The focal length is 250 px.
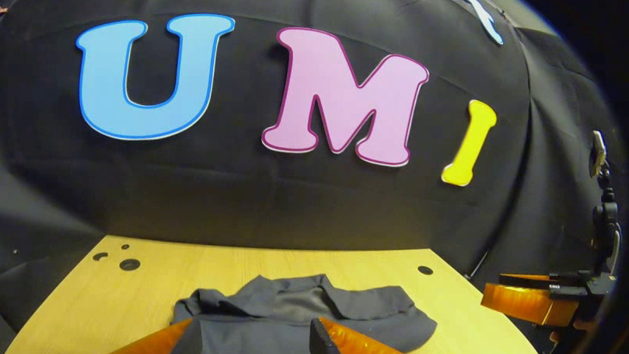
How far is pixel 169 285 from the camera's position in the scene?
40.8cm

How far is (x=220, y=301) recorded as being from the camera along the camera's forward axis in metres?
0.36

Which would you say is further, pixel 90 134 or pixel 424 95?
pixel 424 95

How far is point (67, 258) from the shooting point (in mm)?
404

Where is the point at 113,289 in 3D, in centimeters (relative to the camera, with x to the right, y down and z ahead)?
(-40.5, 25.5, 33.5)

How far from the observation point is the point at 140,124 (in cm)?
40.1

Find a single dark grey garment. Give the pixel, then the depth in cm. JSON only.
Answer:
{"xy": [295, 324], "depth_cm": 38.5}

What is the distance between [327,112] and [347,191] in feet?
0.72

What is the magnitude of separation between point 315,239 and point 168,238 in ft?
1.31

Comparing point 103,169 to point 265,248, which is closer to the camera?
point 103,169

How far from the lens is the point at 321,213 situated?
0.62 metres

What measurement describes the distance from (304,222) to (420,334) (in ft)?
1.36

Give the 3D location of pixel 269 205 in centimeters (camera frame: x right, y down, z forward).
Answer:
(-10.5, 7.4, 57.2)

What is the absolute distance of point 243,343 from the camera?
30.5 cm

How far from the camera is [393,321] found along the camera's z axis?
0.42 meters

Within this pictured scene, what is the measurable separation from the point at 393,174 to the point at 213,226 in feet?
1.56

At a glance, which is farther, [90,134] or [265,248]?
[265,248]

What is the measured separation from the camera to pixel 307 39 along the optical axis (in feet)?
1.45
